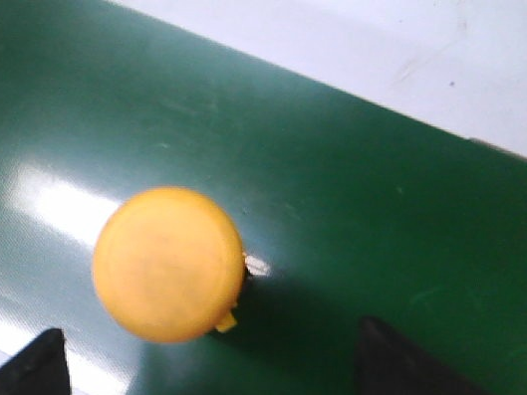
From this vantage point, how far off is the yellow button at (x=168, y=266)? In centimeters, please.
roughly 10.1 centimeters

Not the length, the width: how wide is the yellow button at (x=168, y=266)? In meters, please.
roughly 0.033 meters

